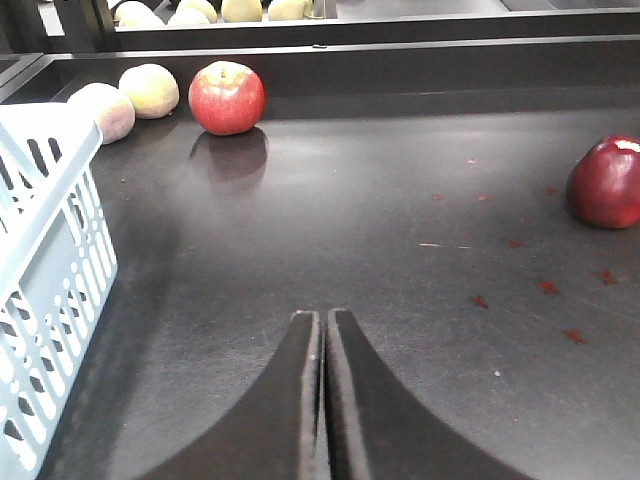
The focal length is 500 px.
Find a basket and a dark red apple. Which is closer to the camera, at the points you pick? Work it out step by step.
Basket: at (50, 281), depth ≈ 33.2 cm
Dark red apple: at (605, 182), depth ≈ 46.4 cm
Comparison: 33.2 < 46.4
Closer: basket
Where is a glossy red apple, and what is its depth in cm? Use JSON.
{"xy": [227, 97], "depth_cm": 64.5}
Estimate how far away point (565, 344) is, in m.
0.388
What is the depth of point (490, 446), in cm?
32.4
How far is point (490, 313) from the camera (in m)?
0.416
